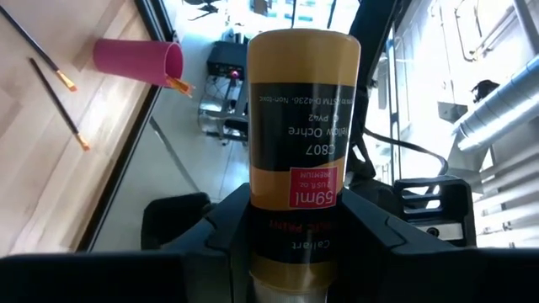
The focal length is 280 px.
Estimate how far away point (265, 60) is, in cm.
7.7
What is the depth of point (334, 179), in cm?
8.3
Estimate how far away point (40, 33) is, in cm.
35.5
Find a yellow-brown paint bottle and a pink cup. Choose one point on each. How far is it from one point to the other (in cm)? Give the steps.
Yellow-brown paint bottle: at (301, 60), depth ≈ 7.3 cm
Pink cup: at (141, 60), depth ≈ 43.8 cm
Offset across the image ≈ 24.4 cm
Depth offset = 43.8 − 7.3 = 36.5 cm
Total distance = √(offset across the image² + depth offset²) = √(24.4² + 36.5²) = 43.9 cm
